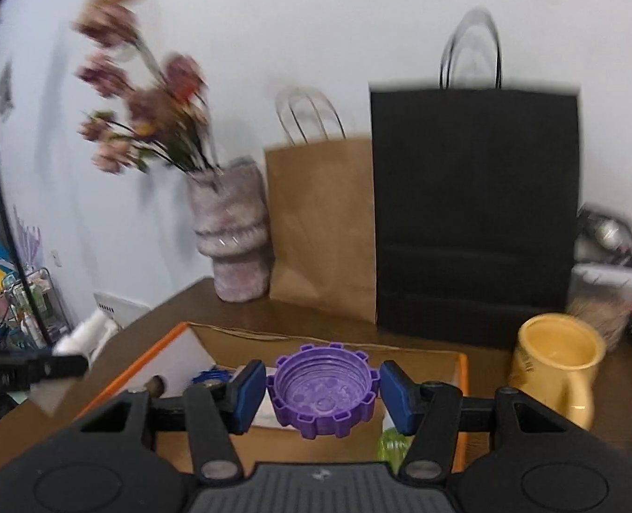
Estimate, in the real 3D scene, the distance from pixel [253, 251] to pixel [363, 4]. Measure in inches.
Straight line: 17.9 inches.

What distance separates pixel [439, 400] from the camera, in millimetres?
Roughly 83 millimetres.

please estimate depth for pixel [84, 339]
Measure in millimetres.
Approximately 214 millimetres.

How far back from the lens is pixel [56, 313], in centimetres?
Its depth is about 151.6 centimetres.

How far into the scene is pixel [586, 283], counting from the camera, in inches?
12.8 inches or so.

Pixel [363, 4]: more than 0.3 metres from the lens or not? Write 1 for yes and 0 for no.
1

